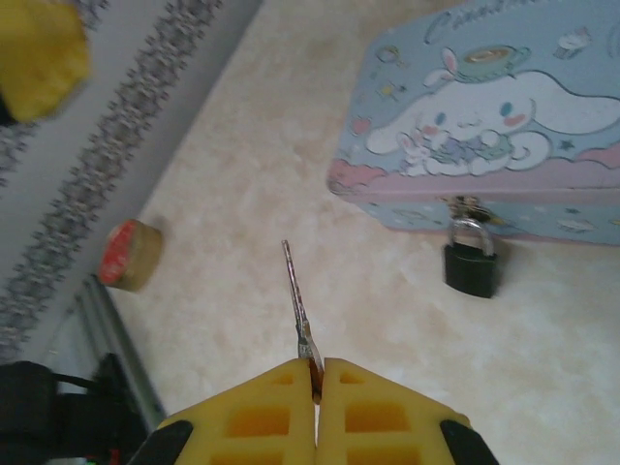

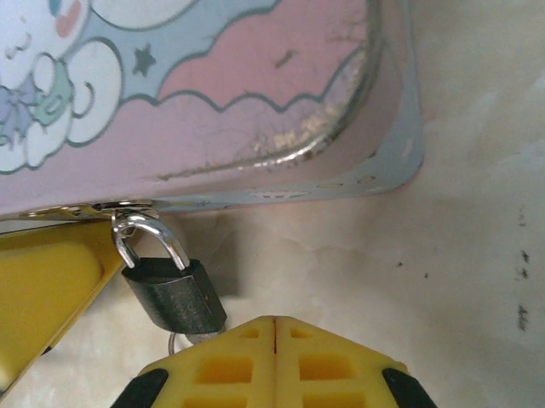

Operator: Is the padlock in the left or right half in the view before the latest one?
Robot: Right
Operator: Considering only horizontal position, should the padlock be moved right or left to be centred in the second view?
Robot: Right
